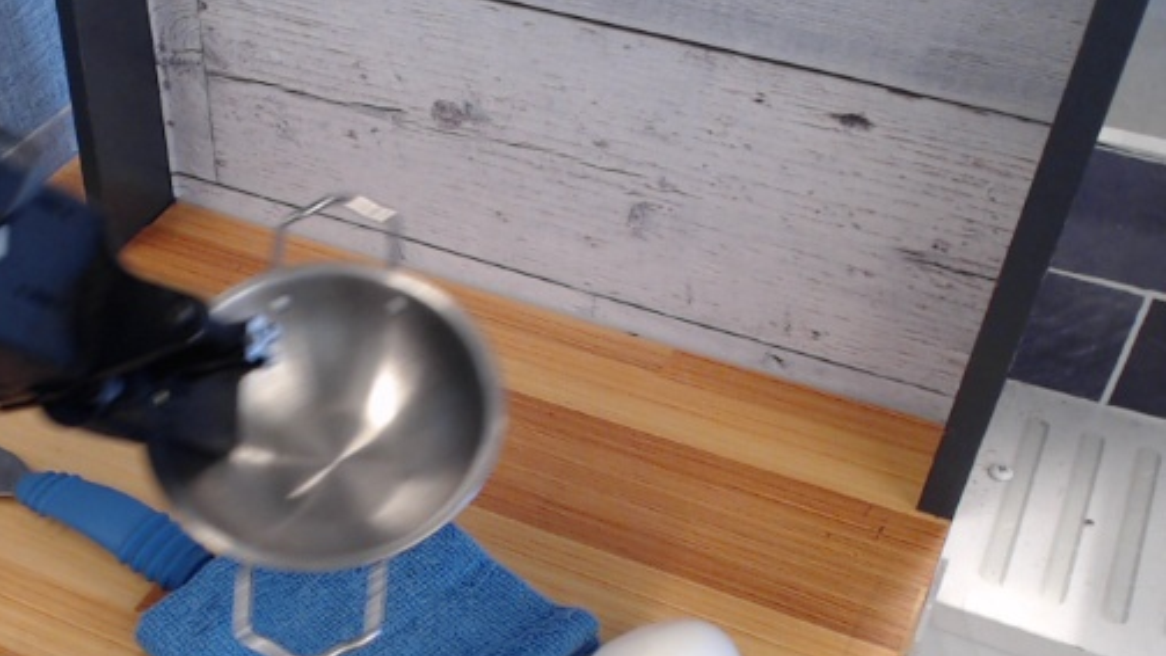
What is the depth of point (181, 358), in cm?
35.6
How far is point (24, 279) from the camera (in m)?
0.336
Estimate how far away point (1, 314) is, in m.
0.329
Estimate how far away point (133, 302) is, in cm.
34.4
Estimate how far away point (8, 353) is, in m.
0.332
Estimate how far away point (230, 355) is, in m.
0.347
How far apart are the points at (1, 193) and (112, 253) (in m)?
0.031
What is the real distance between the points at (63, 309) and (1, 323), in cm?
2.0
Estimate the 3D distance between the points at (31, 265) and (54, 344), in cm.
1.9
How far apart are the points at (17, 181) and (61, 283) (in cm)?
2.6
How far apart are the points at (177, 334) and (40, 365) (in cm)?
3.6
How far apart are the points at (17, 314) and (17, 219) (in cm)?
2.3
